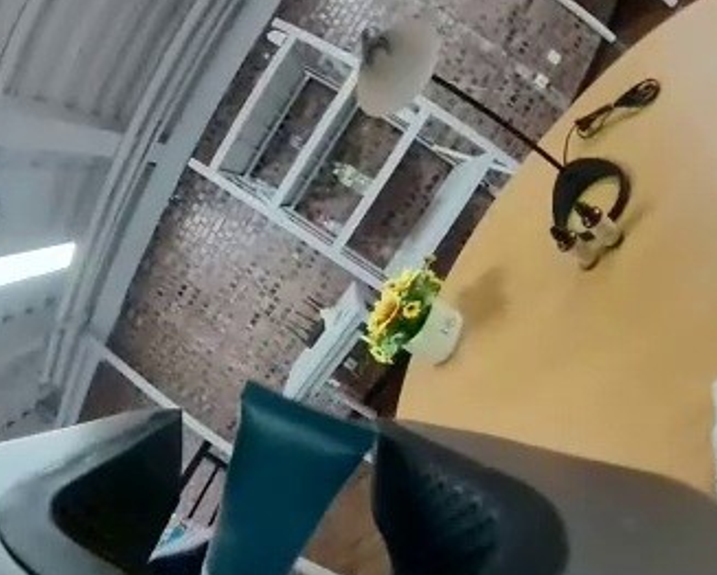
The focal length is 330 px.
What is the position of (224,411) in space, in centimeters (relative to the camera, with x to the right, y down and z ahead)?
(-124.1, 122.8, 294.1)

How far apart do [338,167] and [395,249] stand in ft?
2.80

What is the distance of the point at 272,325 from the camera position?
2.70m

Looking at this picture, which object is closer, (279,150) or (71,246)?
(71,246)

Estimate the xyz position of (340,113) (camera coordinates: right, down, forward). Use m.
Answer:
(-0.075, -1.045, 1.839)

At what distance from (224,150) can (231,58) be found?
1.12 m

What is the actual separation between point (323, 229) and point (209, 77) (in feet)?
5.09

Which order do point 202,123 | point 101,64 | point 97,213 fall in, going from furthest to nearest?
point 202,123
point 97,213
point 101,64

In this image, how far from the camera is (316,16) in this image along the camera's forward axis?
205.3cm

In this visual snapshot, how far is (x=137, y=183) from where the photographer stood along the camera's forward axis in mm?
2354

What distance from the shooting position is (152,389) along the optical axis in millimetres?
2735

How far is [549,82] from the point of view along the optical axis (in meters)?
2.17

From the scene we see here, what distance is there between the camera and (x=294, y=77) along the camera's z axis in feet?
6.53

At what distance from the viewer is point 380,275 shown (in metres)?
2.49

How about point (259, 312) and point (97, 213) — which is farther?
point (259, 312)

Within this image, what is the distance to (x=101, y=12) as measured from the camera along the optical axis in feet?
4.02

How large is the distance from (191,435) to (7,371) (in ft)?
6.86

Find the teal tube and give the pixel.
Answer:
[279,508]
